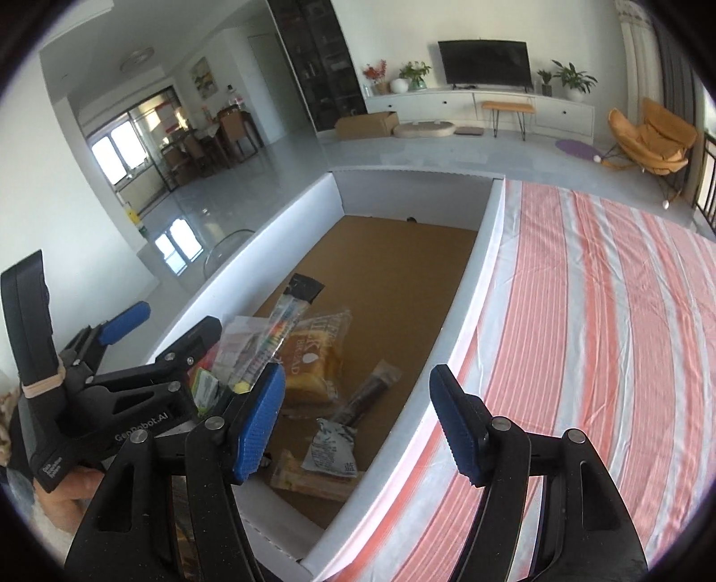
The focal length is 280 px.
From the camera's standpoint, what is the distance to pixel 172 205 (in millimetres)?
3290

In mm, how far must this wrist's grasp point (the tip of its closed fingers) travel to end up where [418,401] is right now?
54

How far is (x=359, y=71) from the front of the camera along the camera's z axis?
7.379 feet

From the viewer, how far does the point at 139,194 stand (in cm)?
333.5

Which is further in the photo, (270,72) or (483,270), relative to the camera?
(270,72)

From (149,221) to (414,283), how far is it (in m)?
4.359

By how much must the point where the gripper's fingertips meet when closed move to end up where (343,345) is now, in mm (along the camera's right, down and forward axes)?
(-13, 20, 183)

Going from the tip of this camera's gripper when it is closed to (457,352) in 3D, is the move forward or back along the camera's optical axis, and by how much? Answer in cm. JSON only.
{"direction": "forward", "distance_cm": 6.3}

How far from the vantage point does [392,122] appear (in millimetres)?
2393

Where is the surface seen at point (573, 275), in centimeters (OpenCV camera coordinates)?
(29.5, -2.9, 28.6)

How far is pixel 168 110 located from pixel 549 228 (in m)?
5.757

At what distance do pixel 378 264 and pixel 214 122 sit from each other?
4619 millimetres

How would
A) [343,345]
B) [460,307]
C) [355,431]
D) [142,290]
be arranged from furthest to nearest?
1. [142,290]
2. [343,345]
3. [355,431]
4. [460,307]

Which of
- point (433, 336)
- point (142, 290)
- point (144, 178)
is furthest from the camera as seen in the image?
point (144, 178)

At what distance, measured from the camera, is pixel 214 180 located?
11.525 ft

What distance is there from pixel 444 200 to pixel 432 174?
45mm

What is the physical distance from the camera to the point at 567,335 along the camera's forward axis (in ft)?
0.785

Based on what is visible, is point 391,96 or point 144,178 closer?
point 391,96

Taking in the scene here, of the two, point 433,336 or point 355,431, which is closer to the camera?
point 355,431

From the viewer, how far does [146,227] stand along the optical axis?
305.6cm

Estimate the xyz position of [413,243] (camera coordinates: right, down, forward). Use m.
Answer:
(0.089, -0.079, 0.403)

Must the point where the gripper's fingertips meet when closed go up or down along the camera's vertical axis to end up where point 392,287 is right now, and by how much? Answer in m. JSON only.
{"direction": "up", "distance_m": 0.048}

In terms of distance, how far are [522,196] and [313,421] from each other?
50.2 cm

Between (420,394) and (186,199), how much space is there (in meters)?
4.196

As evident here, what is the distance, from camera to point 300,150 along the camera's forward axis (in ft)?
9.913

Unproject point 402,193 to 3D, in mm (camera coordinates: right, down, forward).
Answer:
(75, -164, 413)

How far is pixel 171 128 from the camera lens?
3477mm
